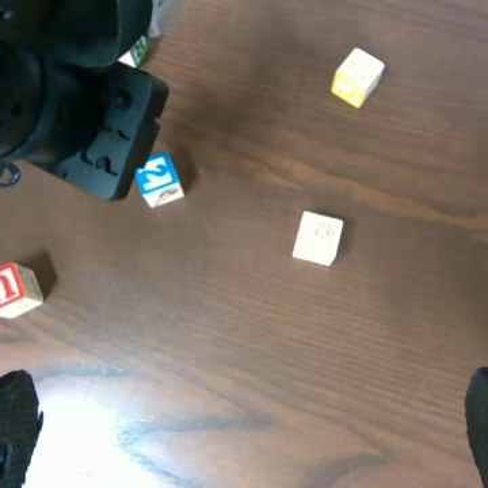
(1) Is it the pale block at pixel (320,231) or the red-printed block at pixel (10,290) that's closer to the gripper fingers?
Solution: The pale block.
